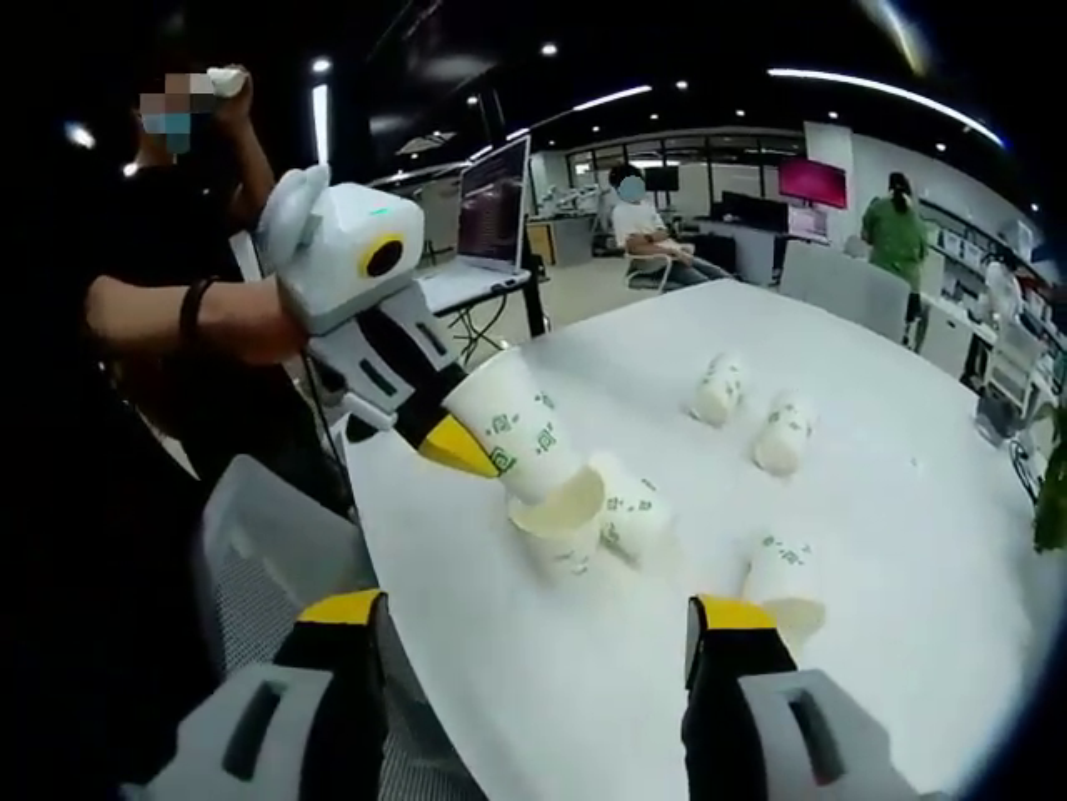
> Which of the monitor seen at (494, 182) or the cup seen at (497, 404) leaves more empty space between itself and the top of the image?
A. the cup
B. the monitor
A
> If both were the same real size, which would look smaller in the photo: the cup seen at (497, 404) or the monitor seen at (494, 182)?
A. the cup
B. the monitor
B
